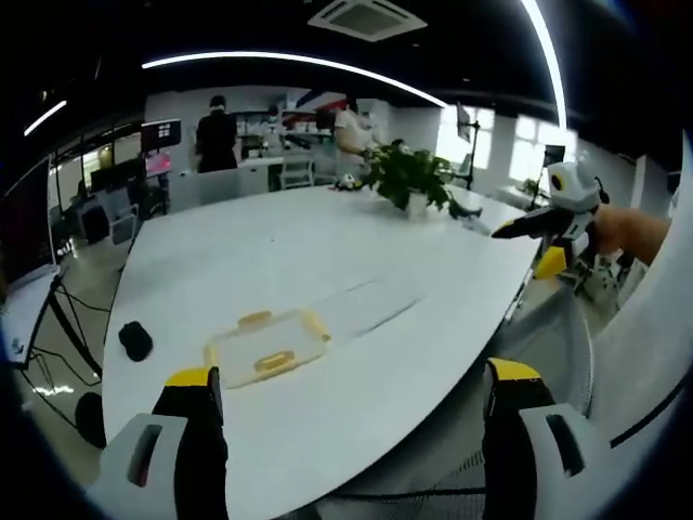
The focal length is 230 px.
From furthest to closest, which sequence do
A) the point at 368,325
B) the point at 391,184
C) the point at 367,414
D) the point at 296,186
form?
the point at 296,186
the point at 391,184
the point at 368,325
the point at 367,414

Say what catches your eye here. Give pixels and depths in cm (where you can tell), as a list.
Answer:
- white counter (325, 260): 57.8 cm
- potted plant (409, 179): 82.0 cm
- clear food container (267, 345)

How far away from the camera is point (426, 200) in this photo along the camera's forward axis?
2.791 feet

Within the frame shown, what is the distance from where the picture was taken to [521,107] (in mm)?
3327

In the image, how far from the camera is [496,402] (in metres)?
0.063

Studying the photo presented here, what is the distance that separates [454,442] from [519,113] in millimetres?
6185

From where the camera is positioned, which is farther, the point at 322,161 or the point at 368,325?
the point at 322,161

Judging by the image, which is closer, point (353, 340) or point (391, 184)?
point (353, 340)

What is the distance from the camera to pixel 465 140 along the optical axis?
1969 millimetres

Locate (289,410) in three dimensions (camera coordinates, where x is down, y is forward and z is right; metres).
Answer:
(0.192, 0.243, -0.081)

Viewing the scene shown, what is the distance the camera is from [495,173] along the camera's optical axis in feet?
14.565

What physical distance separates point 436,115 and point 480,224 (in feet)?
18.650

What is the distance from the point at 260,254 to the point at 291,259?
9.4 centimetres

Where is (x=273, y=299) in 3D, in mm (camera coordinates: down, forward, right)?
(76, 432, -155)

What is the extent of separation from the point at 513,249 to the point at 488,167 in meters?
5.114

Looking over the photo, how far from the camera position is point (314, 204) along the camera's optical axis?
39.41 inches

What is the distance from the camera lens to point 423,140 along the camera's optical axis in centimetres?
537.9

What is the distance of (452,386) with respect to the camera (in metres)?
0.283
